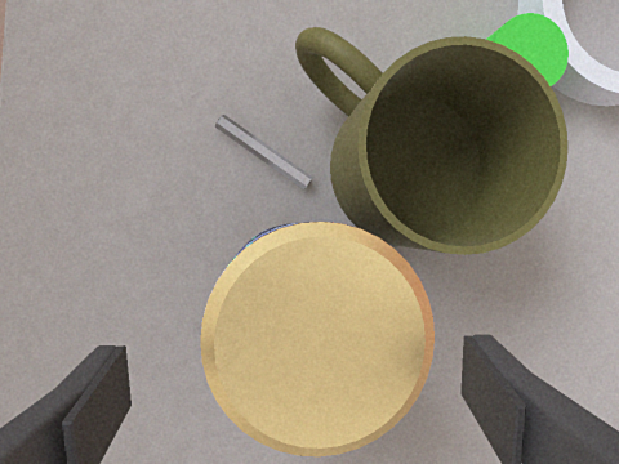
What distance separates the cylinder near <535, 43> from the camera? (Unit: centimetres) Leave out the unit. 24.5
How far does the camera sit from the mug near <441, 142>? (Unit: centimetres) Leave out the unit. 27.2
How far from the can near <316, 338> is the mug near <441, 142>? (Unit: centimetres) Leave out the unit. 15.8
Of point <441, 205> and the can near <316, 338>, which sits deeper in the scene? point <441, 205>
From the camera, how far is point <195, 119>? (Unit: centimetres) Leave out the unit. 26.5
